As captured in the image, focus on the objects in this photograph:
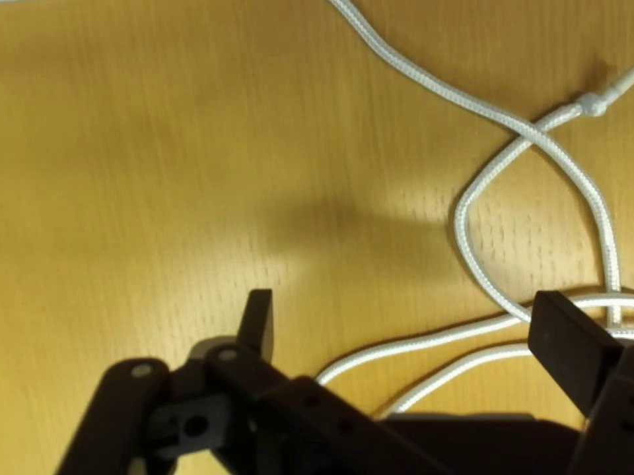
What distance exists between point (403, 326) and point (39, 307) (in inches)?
7.27

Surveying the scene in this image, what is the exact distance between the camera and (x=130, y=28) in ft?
0.726

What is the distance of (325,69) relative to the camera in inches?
8.76

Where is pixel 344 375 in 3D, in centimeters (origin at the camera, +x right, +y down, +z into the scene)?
(1.4, 7.1, 24.8)

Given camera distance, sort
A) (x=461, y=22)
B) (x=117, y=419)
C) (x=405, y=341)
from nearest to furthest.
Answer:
1. (x=117, y=419)
2. (x=461, y=22)
3. (x=405, y=341)

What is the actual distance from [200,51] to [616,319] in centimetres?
23.5

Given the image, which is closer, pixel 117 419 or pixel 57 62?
pixel 117 419

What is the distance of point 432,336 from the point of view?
0.242 metres

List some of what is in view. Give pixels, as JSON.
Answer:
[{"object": "ropes", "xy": [529, 130]}]

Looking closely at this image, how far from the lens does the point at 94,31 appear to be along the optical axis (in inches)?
8.74

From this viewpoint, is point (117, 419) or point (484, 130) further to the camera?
point (484, 130)

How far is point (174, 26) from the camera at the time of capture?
0.221 meters

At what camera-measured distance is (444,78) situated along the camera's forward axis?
0.222 m

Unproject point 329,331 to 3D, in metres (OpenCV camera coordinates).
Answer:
(0.006, 0.047, 0.244)

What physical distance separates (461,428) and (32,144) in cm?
23.0

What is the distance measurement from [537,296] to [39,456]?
0.865 feet

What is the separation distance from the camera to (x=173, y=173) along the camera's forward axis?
0.762ft

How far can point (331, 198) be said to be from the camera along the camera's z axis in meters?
0.233
